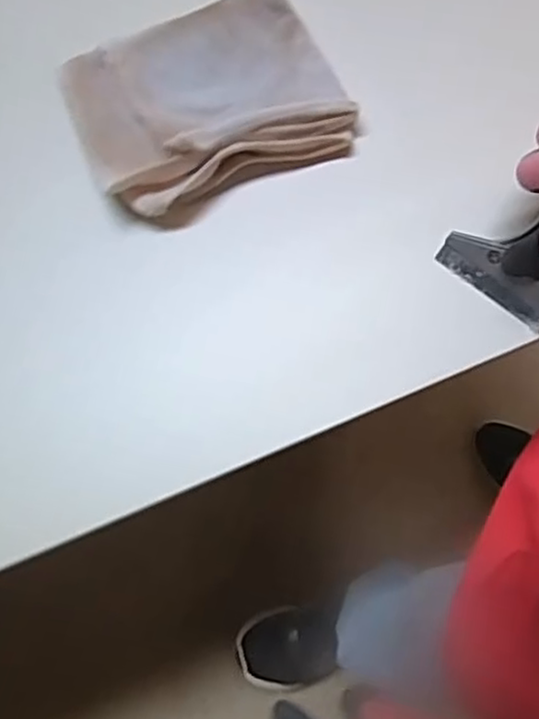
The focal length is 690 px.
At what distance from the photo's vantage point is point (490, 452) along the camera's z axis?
1084 millimetres

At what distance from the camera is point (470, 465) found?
108.8 cm

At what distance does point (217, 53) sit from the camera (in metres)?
0.435

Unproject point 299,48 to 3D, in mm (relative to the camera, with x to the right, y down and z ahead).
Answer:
(21, -208, 430)

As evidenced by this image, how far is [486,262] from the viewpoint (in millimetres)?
392

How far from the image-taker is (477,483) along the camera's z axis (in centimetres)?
109.0

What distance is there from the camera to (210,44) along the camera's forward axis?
0.437 meters

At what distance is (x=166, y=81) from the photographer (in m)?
0.433

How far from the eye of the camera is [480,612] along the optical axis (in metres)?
0.539

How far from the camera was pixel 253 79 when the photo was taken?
0.429m

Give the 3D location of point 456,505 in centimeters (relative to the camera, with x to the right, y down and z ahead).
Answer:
(29.3, 21.4, 109.9)

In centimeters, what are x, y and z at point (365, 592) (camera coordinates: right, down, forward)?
(12.2, 27.5, 89.9)
